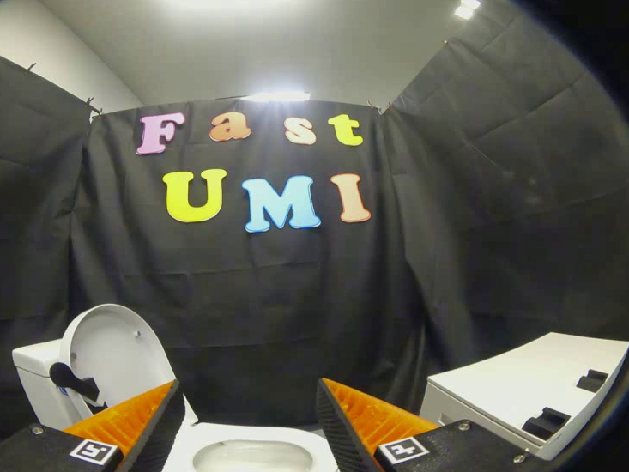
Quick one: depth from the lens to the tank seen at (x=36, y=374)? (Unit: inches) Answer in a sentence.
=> In camera coordinates, the tank seen at (x=36, y=374) has a depth of 9.0 in.
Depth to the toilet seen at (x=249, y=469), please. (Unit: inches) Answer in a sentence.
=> The toilet seen at (x=249, y=469) is at a depth of 15.0 in.
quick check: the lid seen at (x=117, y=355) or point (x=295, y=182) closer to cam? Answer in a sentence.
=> Comparing the lid seen at (x=117, y=355) and point (x=295, y=182), the smaller distance from the camera belongs to the lid seen at (x=117, y=355).
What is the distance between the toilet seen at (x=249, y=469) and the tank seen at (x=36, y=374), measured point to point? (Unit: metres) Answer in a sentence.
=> Going straight from the toilet seen at (x=249, y=469) to the tank seen at (x=36, y=374) covers 0.487 m.
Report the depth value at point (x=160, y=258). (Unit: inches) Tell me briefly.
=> The camera sees point (x=160, y=258) at a depth of 45.2 in.
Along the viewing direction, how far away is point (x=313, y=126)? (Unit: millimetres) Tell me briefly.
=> Point (x=313, y=126) lies at roughly 1673 mm from the camera.
